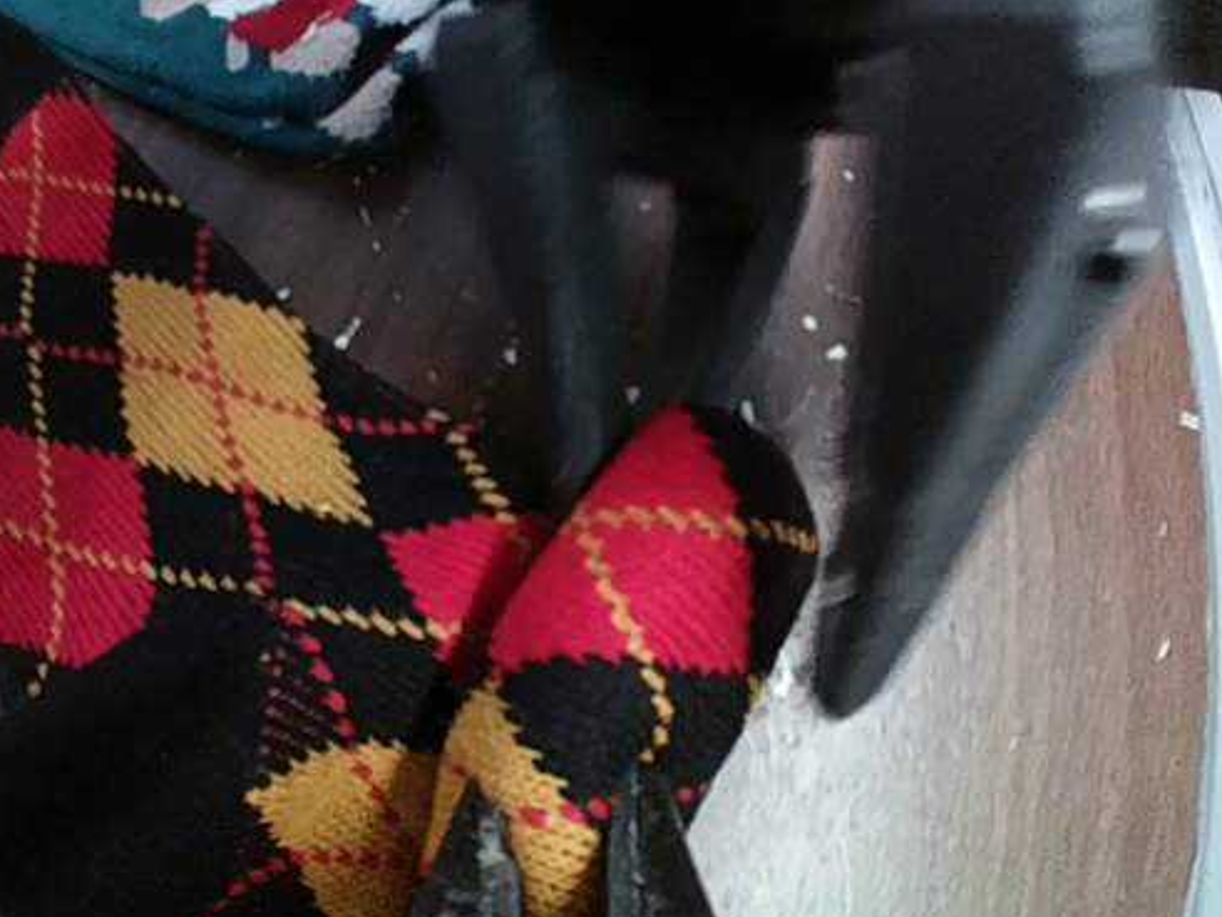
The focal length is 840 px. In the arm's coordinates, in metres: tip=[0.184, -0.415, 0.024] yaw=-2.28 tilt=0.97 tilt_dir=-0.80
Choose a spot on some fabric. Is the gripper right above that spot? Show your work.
Fabric: pixel (269, 627)
Spot straight below the gripper: (548, 806)
Gap right in the image ≈ -0.039 m
Gap up in the image ≈ 0.021 m
Image right, in the arm's axes = (cos(yaw), sin(yaw)) = (cos(-2.28), sin(-2.28)) = (-0.651, -0.759)
Image up, in the arm's axes = (-sin(yaw), cos(yaw)) = (0.759, -0.651)
Move = gap right × image right + gap up × image up = -0.039 × (-0.651, -0.759) + 0.021 × (0.759, -0.651) = (0.041, 0.016) m
Target = tip + move = (0.184, -0.415) + (0.041, 0.016) = (0.225, -0.399) m
Distance to move = √(0.041² + 0.016²) = 0.044 m
Lined up (within 0.02 m)? 0.044 ≥ 0.02, so no
